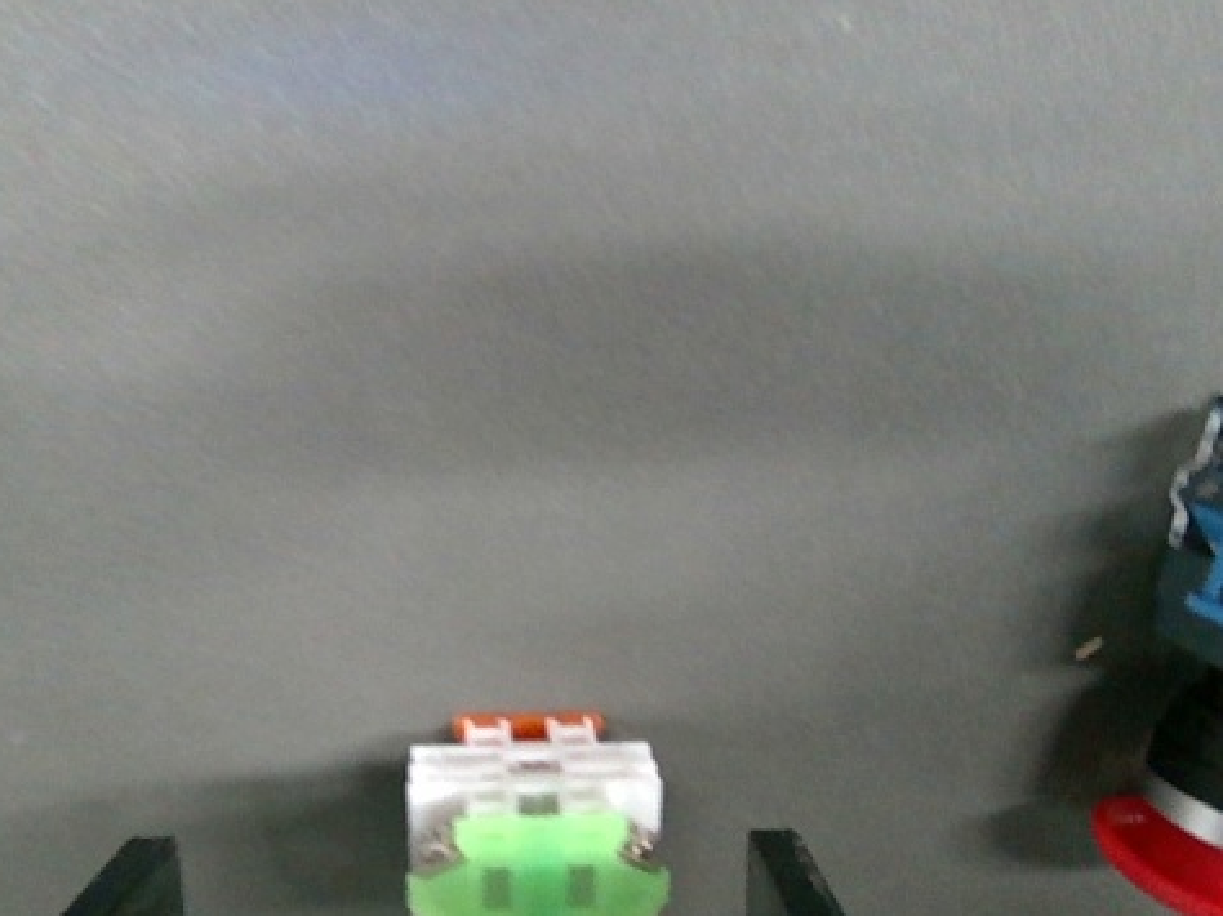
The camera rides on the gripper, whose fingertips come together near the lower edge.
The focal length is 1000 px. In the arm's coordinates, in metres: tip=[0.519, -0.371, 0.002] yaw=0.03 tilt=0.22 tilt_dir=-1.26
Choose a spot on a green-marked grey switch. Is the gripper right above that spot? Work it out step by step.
Green-marked grey switch: at (530, 886)
Where the gripper would land: (468, 902)
Offset right in the picture ≈ 0.010 m
Offset up in the picture ≈ 0.017 m
Picture right, in the arm's axes = (cos(yaw), sin(yaw)) = (cos(0.03), sin(0.03)) = (1.000, 0.030)
Picture up, in the arm's axes = (-sin(yaw), cos(yaw)) = (-0.030, 1.000)
Move = offset right * picture right + offset up * picture up = 0.010 * (1.000, 0.030) + 0.017 * (-0.030, 1.000) = (0.009, 0.017) m
New position = tip + move = (0.519, -0.371) + (0.009, 0.017) = (0.528, -0.354) m
Length of the move = sqrt(0.009^2 + 0.017^2) = 0.019 m
Lined up (within 0.02 m)? 0.019 < 0.02, so yes
